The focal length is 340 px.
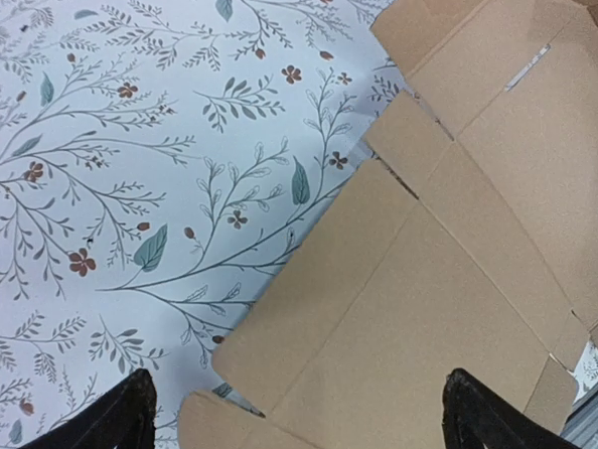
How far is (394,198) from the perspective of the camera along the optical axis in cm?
23.1

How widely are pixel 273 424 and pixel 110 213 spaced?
17.0 cm

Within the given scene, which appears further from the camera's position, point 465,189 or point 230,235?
point 465,189

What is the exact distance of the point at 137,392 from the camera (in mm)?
82

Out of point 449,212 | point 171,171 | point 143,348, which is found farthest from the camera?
point 449,212

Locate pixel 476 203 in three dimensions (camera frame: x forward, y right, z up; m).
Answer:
(0.248, 0.141, 0.016)

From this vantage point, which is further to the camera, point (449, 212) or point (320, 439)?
point (449, 212)

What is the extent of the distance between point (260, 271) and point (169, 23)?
212 millimetres

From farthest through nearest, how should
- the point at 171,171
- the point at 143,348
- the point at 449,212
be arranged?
the point at 449,212 > the point at 171,171 > the point at 143,348

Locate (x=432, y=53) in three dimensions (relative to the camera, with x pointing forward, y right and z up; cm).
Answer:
(21.1, 9.5, 12.1)

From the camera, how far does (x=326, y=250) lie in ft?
0.70

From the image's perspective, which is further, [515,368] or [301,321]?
[515,368]

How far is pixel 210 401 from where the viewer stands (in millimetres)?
184

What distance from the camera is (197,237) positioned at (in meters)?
0.22

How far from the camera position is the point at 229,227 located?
0.22 meters

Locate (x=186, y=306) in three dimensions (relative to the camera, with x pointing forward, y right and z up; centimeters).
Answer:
(20.8, -7.2, -5.3)

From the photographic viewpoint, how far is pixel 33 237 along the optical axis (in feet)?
0.61

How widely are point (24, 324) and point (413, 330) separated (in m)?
0.27

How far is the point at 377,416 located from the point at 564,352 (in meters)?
0.23

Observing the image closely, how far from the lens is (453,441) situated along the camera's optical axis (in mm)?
82

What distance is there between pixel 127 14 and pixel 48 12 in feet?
0.27

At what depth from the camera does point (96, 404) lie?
0.07 meters

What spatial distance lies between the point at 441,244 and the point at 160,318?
0.663 feet
